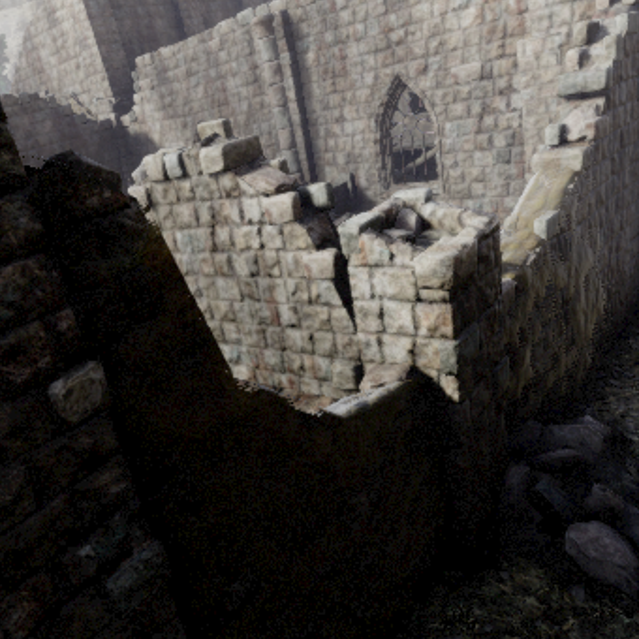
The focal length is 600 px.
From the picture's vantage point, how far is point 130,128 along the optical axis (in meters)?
25.0

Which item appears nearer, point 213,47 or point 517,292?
point 517,292

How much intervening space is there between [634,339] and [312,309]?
8.61m

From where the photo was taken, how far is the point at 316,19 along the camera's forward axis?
17.9 m

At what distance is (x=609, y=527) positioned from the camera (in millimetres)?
8269

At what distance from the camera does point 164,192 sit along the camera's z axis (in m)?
9.79

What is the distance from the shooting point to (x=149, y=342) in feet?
14.0

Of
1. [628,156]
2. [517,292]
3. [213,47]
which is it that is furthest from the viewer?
[213,47]

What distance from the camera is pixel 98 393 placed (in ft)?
11.9

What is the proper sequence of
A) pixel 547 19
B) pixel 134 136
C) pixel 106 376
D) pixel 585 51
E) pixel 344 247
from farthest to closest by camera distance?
pixel 134 136 → pixel 547 19 → pixel 585 51 → pixel 344 247 → pixel 106 376

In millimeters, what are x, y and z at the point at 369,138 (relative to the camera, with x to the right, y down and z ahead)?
(1365, -5334, 18368)

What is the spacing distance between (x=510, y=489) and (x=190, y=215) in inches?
249

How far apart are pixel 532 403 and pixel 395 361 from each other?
11.5 feet

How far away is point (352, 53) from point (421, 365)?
12.9 meters

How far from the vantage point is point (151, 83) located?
903 inches

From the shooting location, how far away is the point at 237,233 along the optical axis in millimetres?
9144

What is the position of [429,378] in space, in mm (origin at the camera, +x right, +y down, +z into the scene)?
(1282, 724, 7459)

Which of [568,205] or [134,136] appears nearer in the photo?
[568,205]

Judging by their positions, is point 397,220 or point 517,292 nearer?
point 397,220

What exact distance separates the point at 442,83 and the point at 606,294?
704 cm

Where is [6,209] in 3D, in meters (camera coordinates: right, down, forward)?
(-1.74, -0.61, 3.16)

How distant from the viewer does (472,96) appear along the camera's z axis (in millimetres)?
16140

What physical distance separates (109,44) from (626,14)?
65.3 ft
